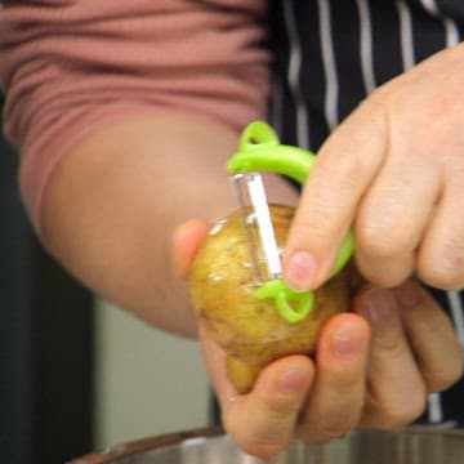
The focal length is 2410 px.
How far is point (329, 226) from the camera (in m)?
0.87
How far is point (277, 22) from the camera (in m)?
1.26
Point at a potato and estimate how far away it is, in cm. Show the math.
Location: (253, 313)
Edge pixels: (203, 242), (304, 353)
Span in the image = sqrt((304 - 203)^2 + (353 - 242)^2) = 150 px
True span: about 5.8 cm
Distance = focal length * true span / span in the image = 2410 * 5.8 / 150 = 93.2 cm
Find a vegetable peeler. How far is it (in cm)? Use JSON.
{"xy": [259, 219], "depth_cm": 89.0}
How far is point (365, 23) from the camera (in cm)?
118.9
